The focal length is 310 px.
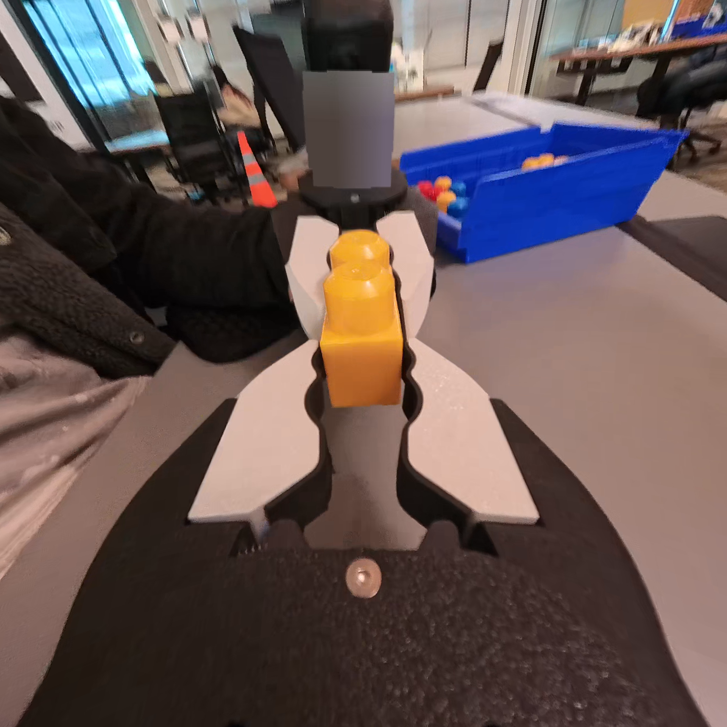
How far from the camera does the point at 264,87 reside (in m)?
0.807

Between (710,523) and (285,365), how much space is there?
0.238m

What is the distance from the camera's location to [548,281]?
35.0 cm

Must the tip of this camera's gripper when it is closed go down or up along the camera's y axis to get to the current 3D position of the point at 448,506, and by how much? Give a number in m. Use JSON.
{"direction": "down", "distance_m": 0.039}

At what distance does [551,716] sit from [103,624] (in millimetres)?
64

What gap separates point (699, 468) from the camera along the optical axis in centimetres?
18.6

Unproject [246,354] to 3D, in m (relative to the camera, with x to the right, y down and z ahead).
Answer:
(-0.118, -0.009, 0.307)

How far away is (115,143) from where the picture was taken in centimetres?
277.9

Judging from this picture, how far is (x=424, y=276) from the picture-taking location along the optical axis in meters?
0.160

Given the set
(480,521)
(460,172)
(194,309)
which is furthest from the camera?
(460,172)

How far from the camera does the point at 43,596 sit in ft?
0.573

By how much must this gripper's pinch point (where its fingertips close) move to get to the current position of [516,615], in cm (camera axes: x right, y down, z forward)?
(2.3, 4.6, -9.9)

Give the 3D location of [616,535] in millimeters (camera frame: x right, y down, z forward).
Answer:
(49, 33, 59)

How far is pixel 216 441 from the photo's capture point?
79 mm

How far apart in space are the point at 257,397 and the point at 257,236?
0.256 metres

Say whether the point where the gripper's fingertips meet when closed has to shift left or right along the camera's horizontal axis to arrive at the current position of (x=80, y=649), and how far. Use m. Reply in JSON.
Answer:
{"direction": "left", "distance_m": 0.042}

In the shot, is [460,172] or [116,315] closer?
[116,315]

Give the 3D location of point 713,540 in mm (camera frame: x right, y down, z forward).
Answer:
(183, 93, 159)

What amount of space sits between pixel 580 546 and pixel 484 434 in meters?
0.030

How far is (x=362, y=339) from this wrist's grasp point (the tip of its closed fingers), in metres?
0.033

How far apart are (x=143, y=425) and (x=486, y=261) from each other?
419 mm

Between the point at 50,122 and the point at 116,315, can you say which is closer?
the point at 116,315

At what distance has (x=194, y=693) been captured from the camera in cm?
3.9

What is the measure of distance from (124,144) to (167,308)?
349.2 cm

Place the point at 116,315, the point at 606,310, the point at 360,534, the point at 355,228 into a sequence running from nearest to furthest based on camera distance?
the point at 360,534 → the point at 355,228 → the point at 116,315 → the point at 606,310

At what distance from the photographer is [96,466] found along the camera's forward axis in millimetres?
235

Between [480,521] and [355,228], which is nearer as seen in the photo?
[480,521]
